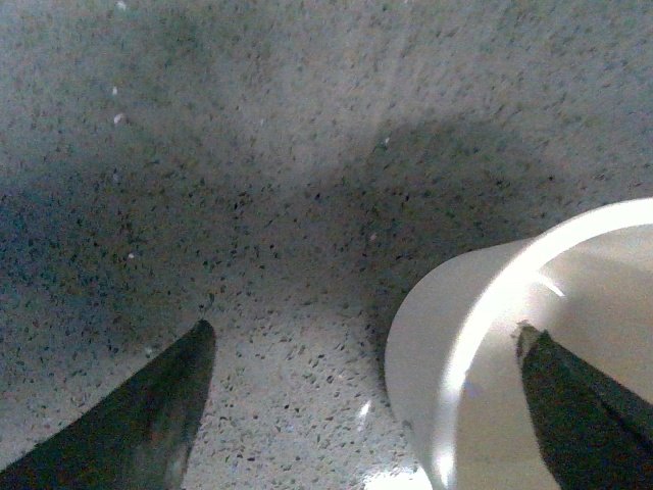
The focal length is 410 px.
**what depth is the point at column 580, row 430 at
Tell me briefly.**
Measured from the camera, the point at column 580, row 430 is 79 millimetres away.

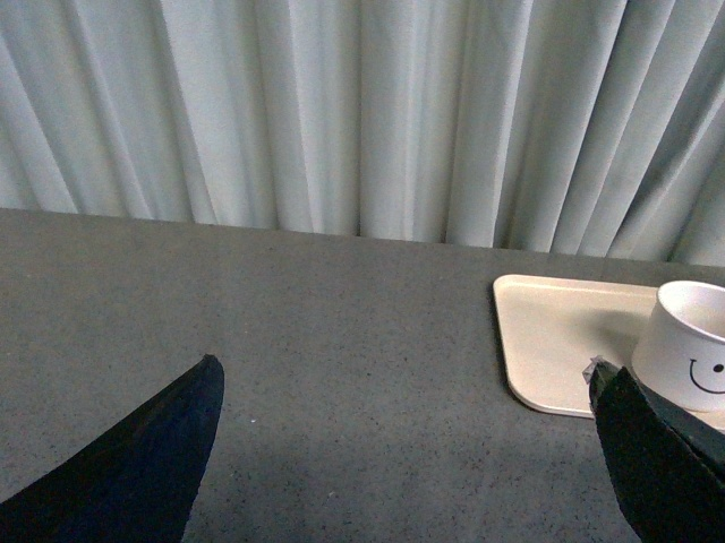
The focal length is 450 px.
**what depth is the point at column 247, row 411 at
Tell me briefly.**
Measured from the camera, the point at column 247, row 411 is 395 millimetres away.

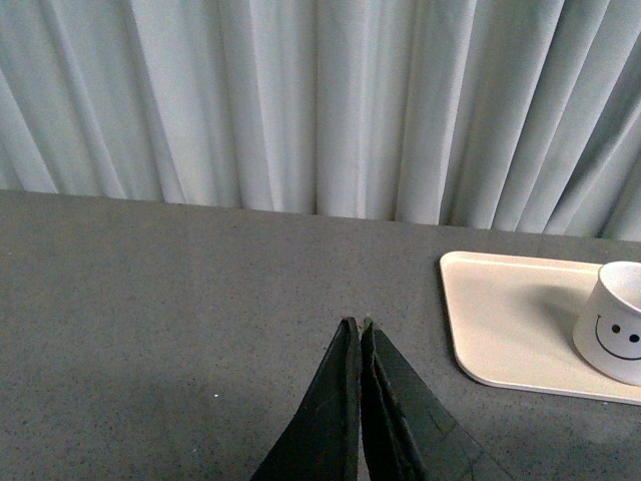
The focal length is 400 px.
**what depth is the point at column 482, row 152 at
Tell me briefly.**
Measured from the camera, the point at column 482, row 152 is 584 millimetres away.

